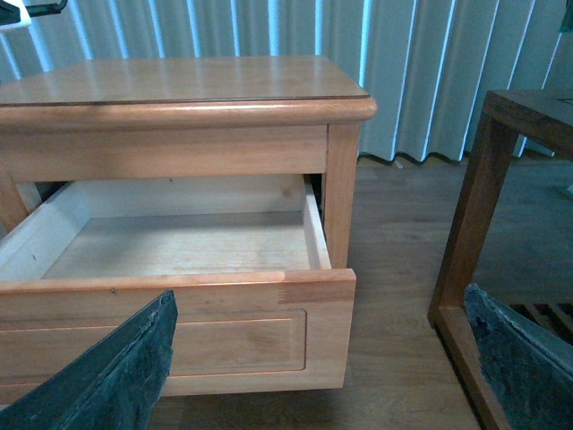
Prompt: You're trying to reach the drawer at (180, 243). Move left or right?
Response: Left

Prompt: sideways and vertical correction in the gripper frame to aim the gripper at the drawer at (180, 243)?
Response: 0.158 m left, then 0.207 m down

